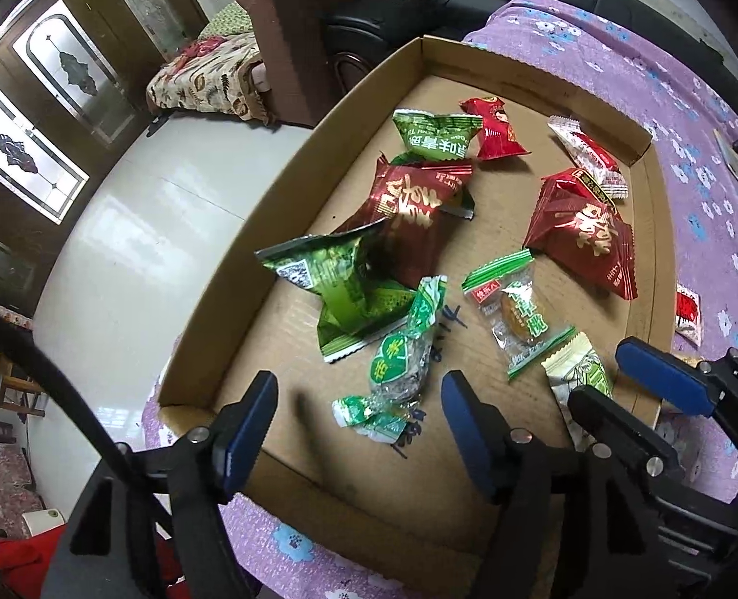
- Give me the direct distance from the twisted green candy seen at (x=395, y=363) to the spot at (x=350, y=532). Reply in plain English.
- About 72 millimetres apart.
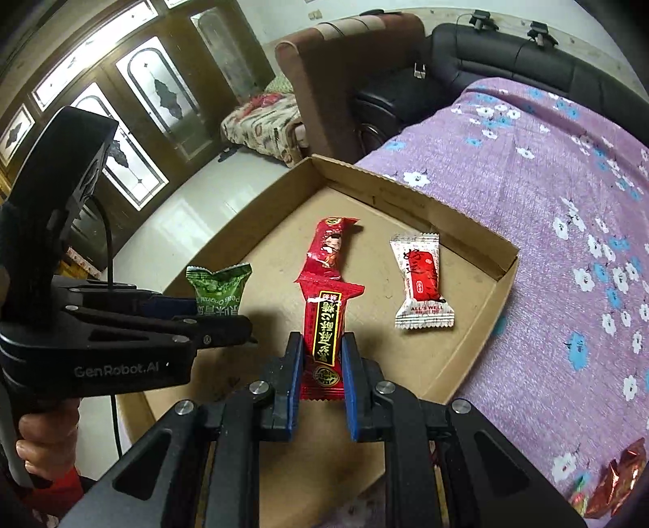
- Give me the direct distance from the black label seen at (x=327, y=329) to the white-and-red sweet seen at (x=422, y=284). Reply in plain English.
- About 71 millimetres apart.
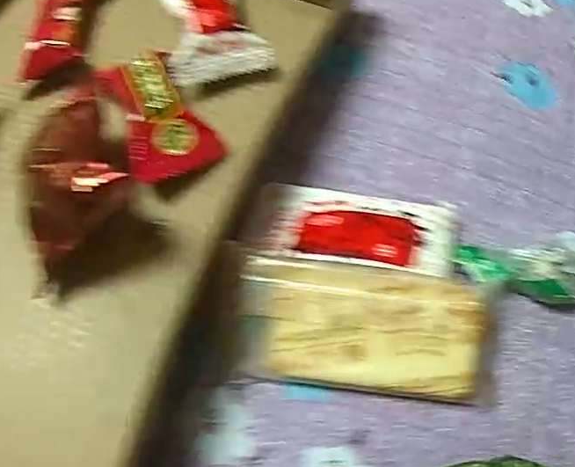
- Give me the direct distance from the shallow cardboard box seen at (x=10, y=324) to the red-and-white packet seen at (x=358, y=234). Reply in plain English.
- About 131 millimetres apart.
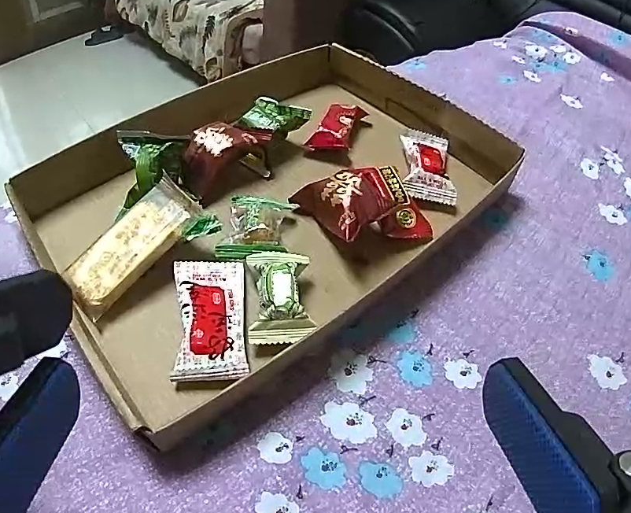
- Give me the direct distance from the light green packet seen at (x=279, y=293) to the white-and-red packet seen at (x=210, y=317). Reply in plain English.
- About 38 millimetres apart.
